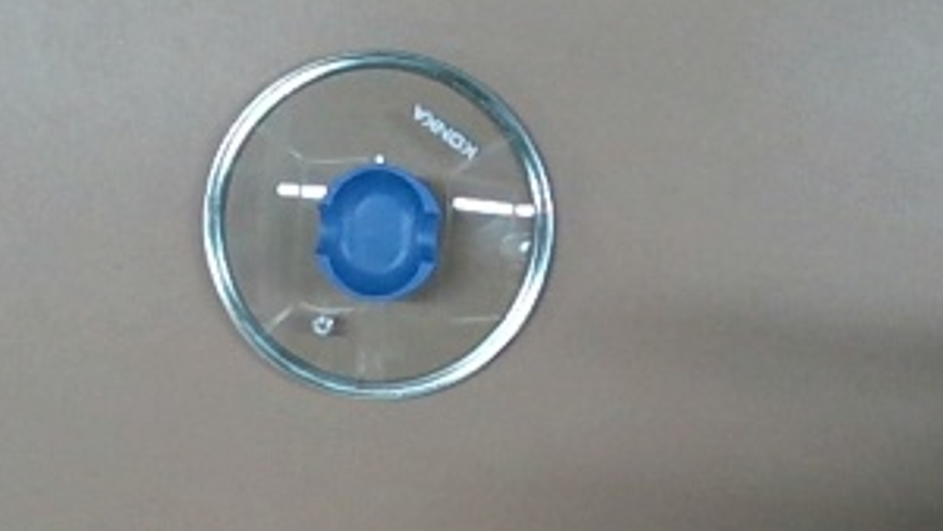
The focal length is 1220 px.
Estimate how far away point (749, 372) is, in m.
0.628
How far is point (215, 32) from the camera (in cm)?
59.3
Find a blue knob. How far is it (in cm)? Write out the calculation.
Location: (381, 215)
Endpoints: (380, 164), (380, 300)
Size in pixels = 300 − 164 = 136 px
True size ≈ 6.1 cm
Depth = focal length × true size / size in pixels = 1220 × 6.1 / 136 = 54.7 cm
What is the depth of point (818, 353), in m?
0.626
